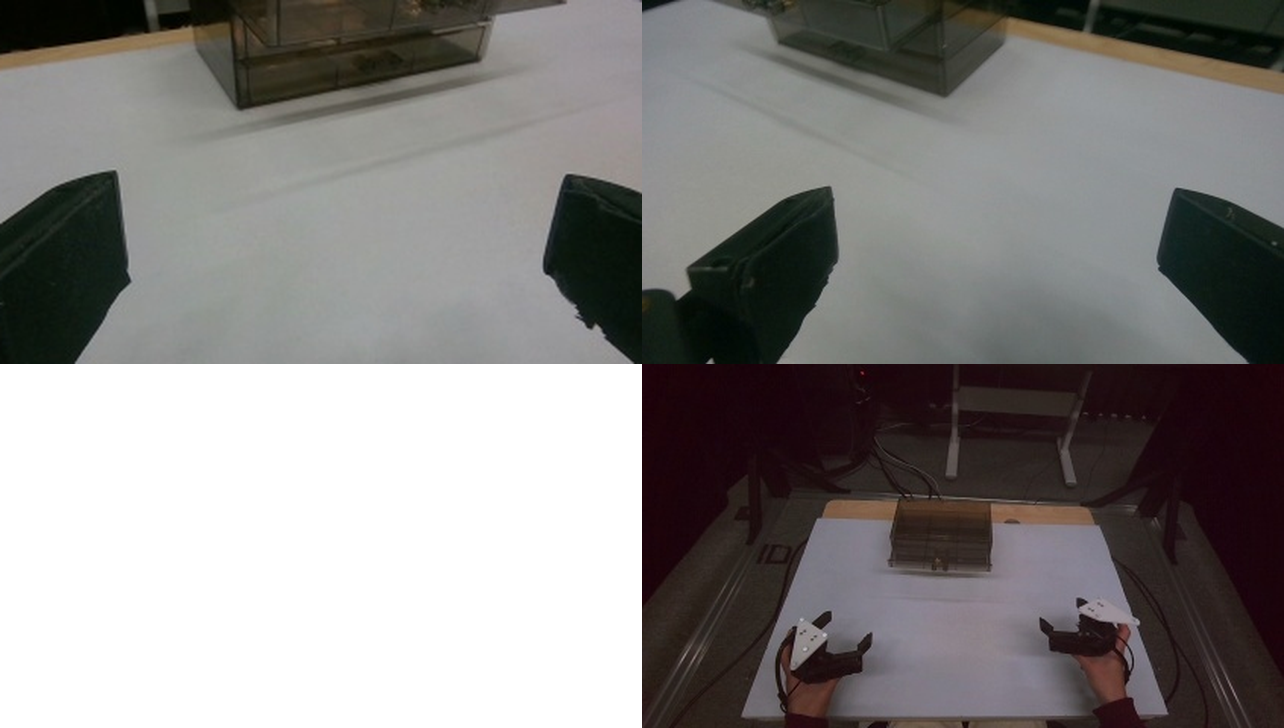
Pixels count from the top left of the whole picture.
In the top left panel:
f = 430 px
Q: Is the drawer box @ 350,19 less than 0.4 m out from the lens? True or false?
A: true
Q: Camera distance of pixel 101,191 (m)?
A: It's about 0.075 m away.
